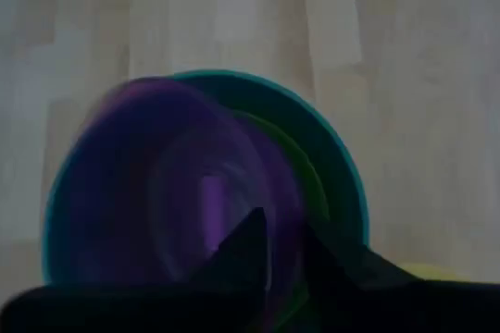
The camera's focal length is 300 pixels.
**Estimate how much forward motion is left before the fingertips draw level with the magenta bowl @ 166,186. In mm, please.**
34 millimeters along the approach axis.

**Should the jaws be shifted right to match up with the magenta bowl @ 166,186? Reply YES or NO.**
NO

